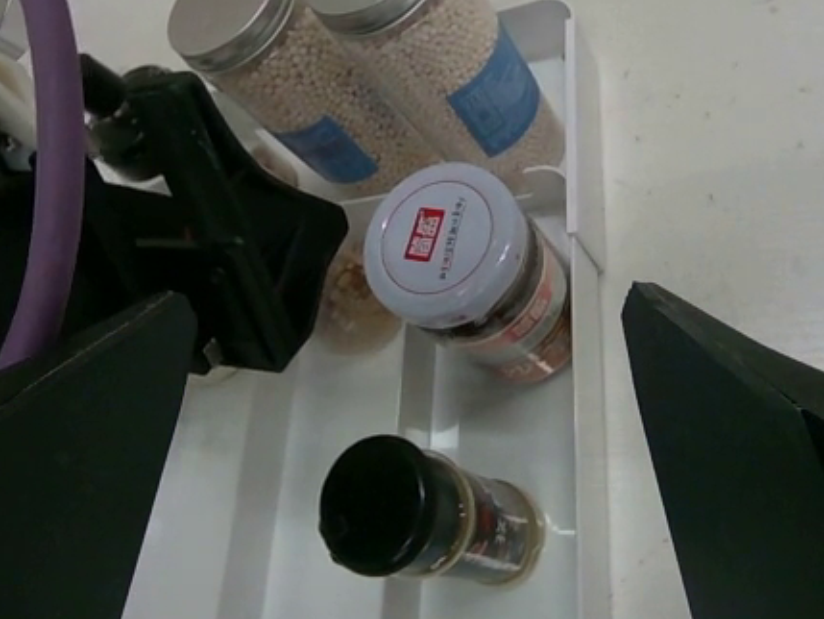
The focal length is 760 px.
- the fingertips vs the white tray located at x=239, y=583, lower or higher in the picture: Higher
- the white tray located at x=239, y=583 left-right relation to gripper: Left
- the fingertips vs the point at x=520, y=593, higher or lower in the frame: Higher
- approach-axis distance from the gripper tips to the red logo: 3.5 inches
